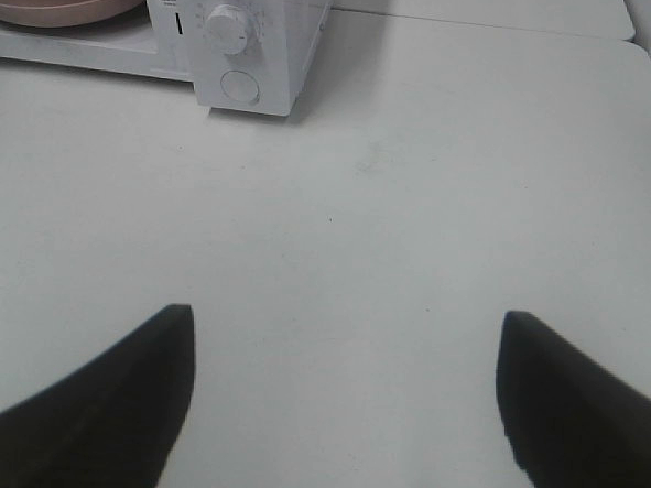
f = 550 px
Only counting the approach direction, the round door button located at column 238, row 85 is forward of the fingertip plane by 41.8 centimetres.
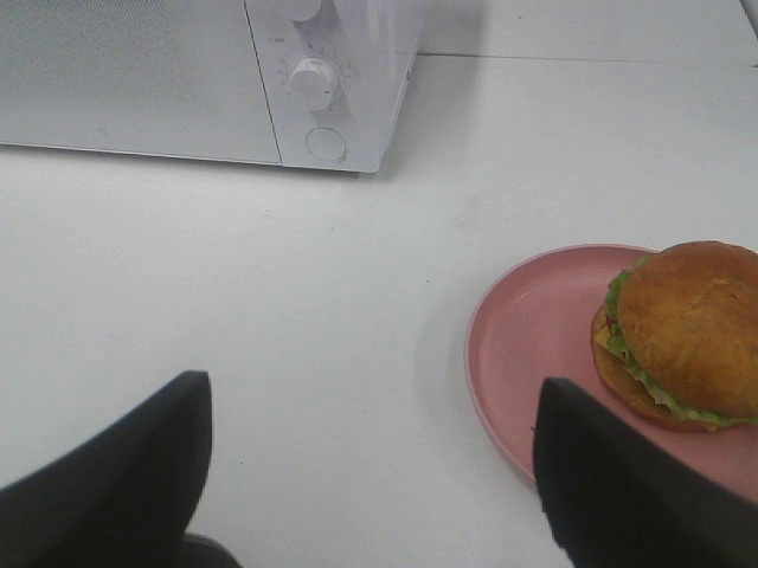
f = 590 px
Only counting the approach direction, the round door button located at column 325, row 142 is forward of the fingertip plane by 42.2 centimetres.
